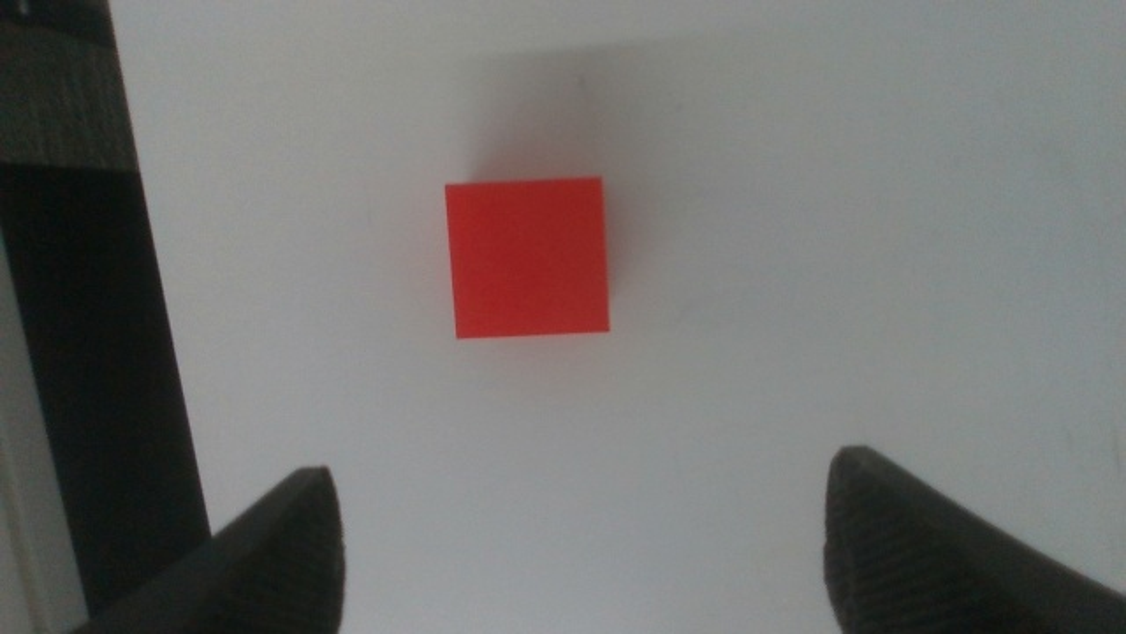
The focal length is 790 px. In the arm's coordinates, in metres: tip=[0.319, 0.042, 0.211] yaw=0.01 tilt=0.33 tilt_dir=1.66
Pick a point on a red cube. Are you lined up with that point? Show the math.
Red cube: at (528, 258)
Where the gripper would land: (593, 370)
Offset right in the picture ≈ -0.019 m
Offset up in the picture ≈ 0.041 m
Picture right, in the arm's axes = (cos(yaw), sin(yaw)) = (cos(0.01), sin(0.01)) = (1.000, 0.010)
Picture up, in the arm's axes = (-sin(yaw), cos(yaw)) = (-0.010, 1.000)
Move = offset right · picture right + offset up · picture up = -0.019 · (1.000, 0.010) + 0.041 · (-0.010, 1.000) = (-0.019, 0.041) m
New position = tip + move = (0.319, 0.042) + (-0.019, 0.041) = (0.300, 0.083) m
Distance to move = √((-0.019)² + 0.041²) = 0.045 m
Lined up (within 0.02 m)? 0.045 ≥ 0.02, so no
